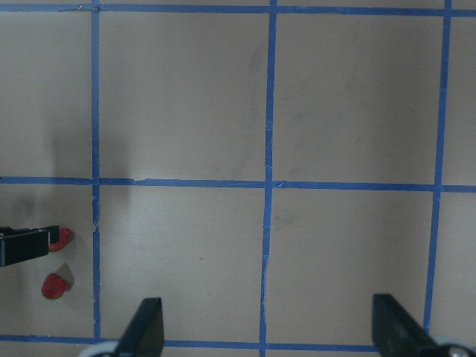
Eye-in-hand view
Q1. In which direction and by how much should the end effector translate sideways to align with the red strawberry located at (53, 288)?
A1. 10.6 in left, roughly.

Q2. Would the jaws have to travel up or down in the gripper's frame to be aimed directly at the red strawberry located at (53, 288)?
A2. Go down.

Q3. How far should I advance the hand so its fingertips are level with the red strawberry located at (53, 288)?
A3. 11.7 in along the approach axis.

